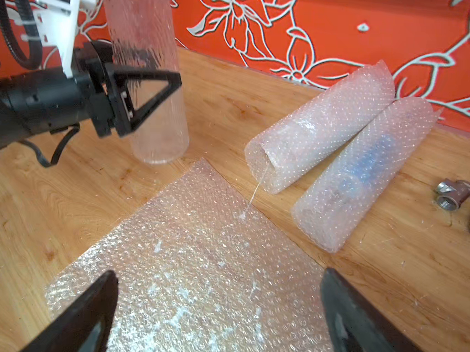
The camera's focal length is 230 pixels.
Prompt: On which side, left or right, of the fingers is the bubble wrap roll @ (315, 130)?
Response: Right

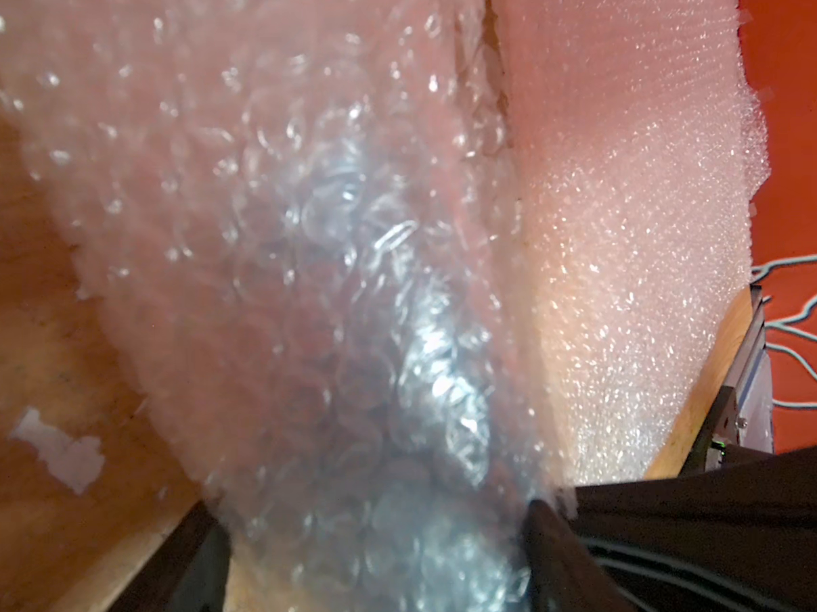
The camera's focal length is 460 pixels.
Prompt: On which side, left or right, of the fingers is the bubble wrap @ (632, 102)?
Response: Right

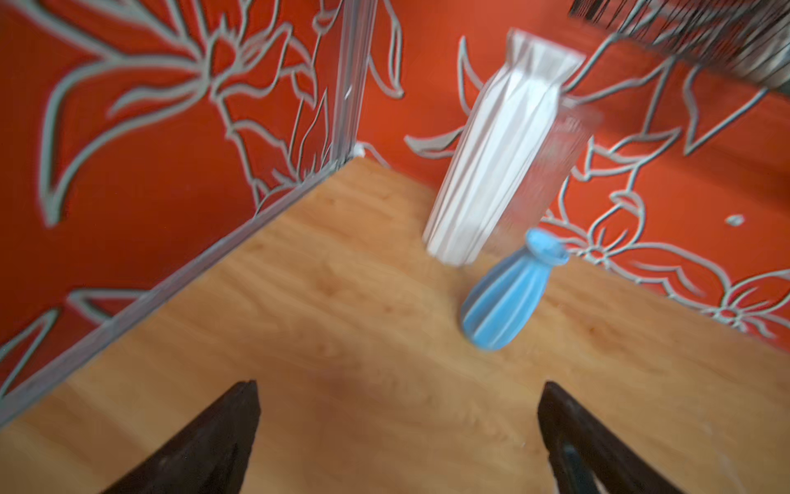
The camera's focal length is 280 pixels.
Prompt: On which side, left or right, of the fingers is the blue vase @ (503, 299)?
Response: Right

